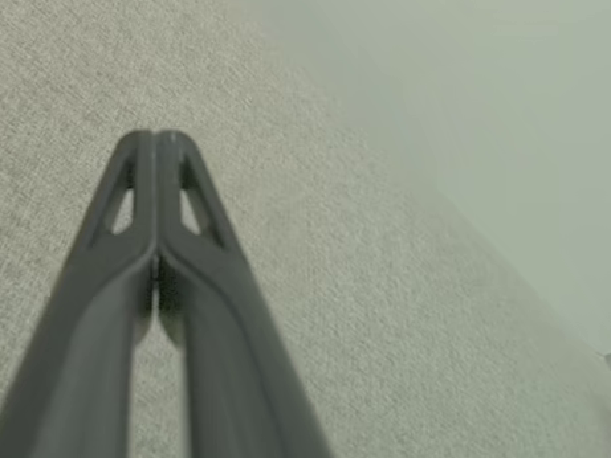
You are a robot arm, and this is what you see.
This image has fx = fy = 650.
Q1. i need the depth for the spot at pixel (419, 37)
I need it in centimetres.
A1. I'd estimate 82.5 centimetres.

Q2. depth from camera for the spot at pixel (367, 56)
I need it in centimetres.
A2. It's roughly 84.1 centimetres from the lens.

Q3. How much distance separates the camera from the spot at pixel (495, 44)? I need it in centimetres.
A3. Maybe 83.9 centimetres.

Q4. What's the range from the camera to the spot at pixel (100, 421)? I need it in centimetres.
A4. Estimated at 6.3 centimetres.

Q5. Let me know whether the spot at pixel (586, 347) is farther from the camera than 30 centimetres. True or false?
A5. true

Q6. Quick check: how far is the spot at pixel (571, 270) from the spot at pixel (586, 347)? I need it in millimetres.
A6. Looks like 516 millimetres.

